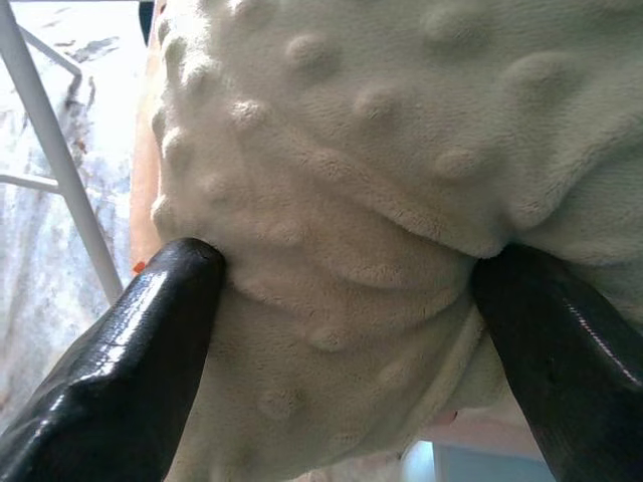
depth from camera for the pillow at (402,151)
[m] Around 0.073 metres
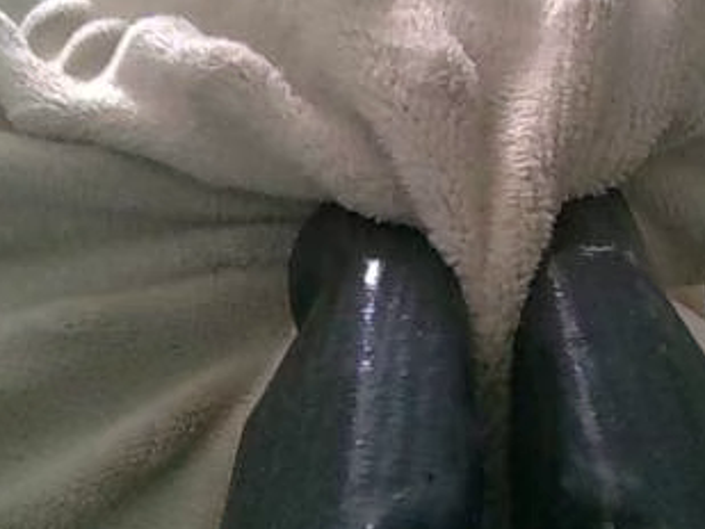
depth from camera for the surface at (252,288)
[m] Around 0.105 metres
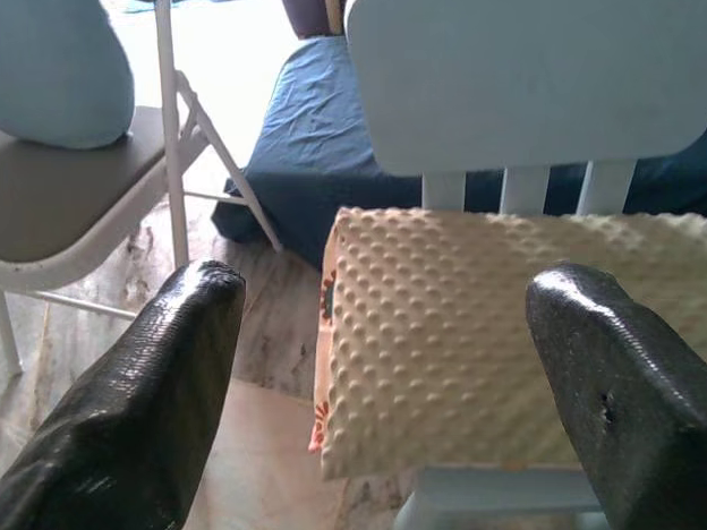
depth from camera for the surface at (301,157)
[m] Around 0.896 metres
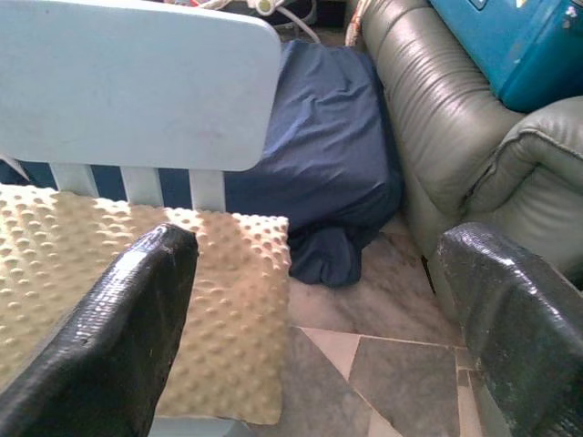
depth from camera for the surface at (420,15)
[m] Around 0.943 metres
